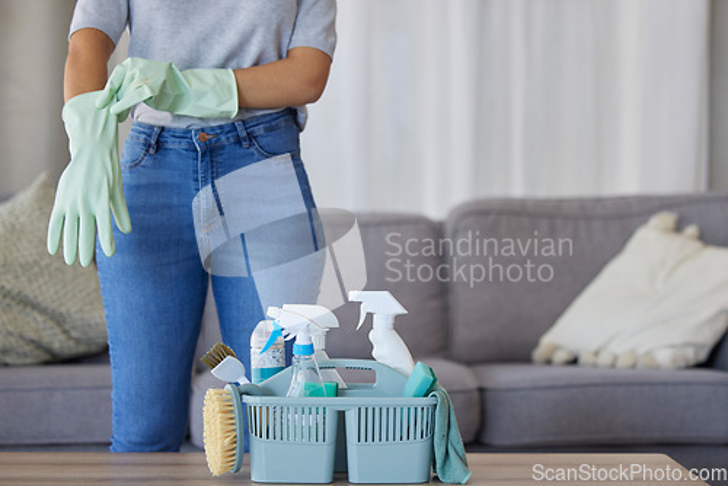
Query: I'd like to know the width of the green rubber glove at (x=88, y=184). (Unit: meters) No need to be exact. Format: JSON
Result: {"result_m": 0.1}
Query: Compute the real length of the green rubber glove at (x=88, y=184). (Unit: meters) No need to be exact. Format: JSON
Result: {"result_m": 0.3}
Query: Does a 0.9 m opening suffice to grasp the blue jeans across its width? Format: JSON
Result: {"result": true}
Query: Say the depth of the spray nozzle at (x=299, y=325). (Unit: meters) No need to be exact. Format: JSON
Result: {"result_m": 1.7}
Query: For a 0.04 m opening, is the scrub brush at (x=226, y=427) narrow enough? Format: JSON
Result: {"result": false}
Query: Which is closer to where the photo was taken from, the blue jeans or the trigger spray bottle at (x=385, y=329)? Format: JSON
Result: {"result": "trigger spray bottle"}
